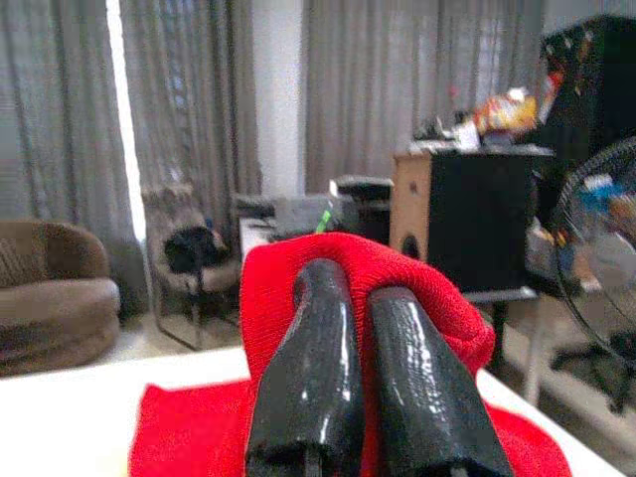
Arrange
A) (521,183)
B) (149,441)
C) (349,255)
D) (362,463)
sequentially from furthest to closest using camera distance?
(521,183) > (149,441) > (349,255) > (362,463)

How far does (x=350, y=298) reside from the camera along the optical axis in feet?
0.27

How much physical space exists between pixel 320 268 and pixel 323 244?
0.042 ft

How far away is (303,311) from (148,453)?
456 millimetres

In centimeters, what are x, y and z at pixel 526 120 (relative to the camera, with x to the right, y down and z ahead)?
(47.5, -27.1, 93.2)

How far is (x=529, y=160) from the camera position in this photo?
36.40 inches

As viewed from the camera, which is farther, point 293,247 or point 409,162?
point 409,162

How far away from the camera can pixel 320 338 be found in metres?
0.07

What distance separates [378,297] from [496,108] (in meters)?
1.00

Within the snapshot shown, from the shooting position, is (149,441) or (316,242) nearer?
(316,242)

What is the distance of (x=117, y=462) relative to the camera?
1.416ft

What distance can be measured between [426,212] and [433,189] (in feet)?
0.17

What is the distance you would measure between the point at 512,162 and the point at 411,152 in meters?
0.23

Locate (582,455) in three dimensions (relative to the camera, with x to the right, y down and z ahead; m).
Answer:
(0.292, 0.242, 0.449)

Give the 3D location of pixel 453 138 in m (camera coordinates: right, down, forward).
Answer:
(0.341, -0.256, 1.041)

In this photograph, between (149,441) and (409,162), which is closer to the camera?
(149,441)

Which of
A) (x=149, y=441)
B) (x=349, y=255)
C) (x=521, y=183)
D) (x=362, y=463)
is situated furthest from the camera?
(x=521, y=183)

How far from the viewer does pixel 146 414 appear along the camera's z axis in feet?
1.63

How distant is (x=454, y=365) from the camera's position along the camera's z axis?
0.06m

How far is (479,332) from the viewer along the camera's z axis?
0.312 feet

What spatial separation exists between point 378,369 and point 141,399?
55.6 cm

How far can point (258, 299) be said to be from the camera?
11.8 centimetres

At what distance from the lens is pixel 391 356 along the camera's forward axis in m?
0.07
